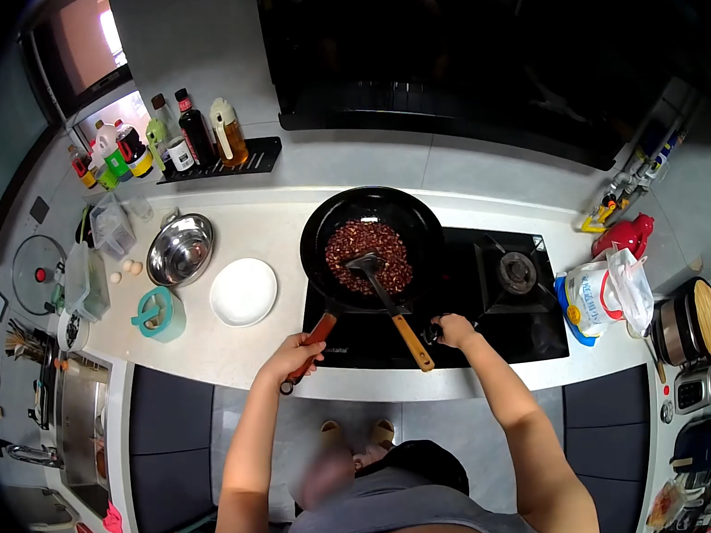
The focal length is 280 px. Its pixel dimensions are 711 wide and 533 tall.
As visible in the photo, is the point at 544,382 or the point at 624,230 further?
the point at 624,230

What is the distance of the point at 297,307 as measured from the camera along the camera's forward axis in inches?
28.86

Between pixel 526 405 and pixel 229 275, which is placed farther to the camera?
pixel 229 275

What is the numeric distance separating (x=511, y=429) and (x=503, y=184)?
73.1 centimetres

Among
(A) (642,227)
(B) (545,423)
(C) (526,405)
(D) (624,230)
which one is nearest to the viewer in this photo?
(B) (545,423)

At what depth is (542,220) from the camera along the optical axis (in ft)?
2.772

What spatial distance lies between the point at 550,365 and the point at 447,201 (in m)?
0.613

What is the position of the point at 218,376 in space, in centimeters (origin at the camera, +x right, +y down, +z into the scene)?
(-36.7, 28.5, 64.2)

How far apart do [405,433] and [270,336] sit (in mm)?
1017

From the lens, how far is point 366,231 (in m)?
0.721

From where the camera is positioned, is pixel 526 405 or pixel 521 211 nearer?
pixel 526 405

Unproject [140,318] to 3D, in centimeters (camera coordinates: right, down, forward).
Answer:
(-62.3, 14.3, 62.8)

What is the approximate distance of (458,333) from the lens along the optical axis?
53.2 centimetres

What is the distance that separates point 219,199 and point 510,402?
100.4 cm

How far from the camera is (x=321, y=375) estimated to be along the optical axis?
2.118 ft

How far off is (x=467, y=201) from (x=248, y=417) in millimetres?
868

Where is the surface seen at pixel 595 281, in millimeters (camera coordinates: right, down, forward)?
(643, 39, 558)

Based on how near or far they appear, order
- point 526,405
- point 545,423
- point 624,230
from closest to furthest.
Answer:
point 545,423
point 526,405
point 624,230

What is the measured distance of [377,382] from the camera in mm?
628

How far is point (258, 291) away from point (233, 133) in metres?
0.412

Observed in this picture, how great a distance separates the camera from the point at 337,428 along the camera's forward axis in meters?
1.214

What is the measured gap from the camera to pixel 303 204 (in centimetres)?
91.3

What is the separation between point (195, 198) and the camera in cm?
89.5
